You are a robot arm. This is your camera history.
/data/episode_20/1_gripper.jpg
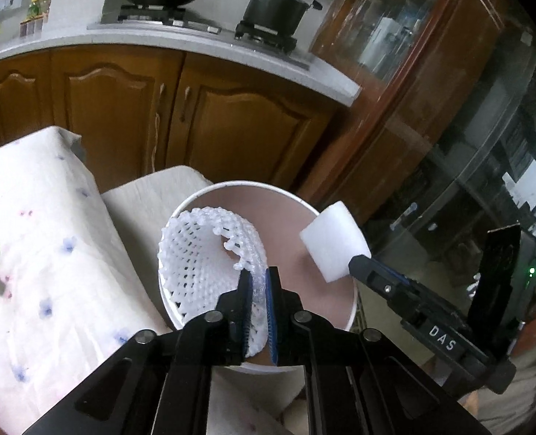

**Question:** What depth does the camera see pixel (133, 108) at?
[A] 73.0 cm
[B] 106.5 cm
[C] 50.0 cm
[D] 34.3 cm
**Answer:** C

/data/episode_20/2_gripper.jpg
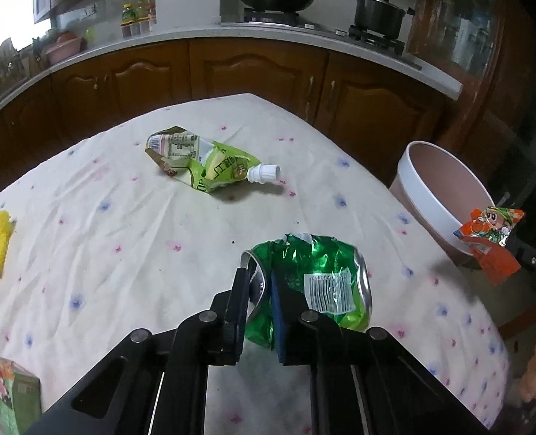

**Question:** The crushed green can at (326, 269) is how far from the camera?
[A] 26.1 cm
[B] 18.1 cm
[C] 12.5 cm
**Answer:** C

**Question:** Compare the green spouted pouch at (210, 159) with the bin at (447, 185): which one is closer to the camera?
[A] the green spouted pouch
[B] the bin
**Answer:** A

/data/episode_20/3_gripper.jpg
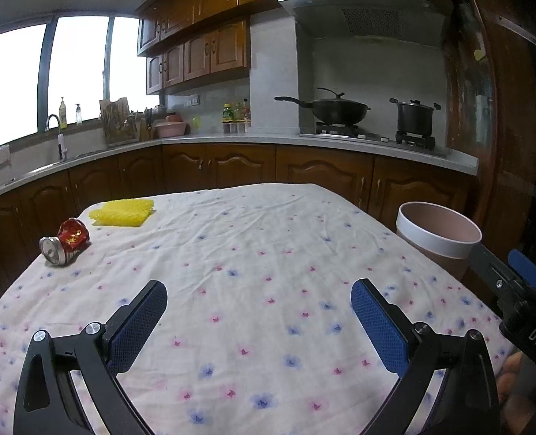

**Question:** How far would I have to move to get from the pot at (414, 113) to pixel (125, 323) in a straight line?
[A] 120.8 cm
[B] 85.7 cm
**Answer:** A

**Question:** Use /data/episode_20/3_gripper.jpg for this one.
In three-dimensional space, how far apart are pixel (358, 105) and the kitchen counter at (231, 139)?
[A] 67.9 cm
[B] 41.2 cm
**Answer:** A

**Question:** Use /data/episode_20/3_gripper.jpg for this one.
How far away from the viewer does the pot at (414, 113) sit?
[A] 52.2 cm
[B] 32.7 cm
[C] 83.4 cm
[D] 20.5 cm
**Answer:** C

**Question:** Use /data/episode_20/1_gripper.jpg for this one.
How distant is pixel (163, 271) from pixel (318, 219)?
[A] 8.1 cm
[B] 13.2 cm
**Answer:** B

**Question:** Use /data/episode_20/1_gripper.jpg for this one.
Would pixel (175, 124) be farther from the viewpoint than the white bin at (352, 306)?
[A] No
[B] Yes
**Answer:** B

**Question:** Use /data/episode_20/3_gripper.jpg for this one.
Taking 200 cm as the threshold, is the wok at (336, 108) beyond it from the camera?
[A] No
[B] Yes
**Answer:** A

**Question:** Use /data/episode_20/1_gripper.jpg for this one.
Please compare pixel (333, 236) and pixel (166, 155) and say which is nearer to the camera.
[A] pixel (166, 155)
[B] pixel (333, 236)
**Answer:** B

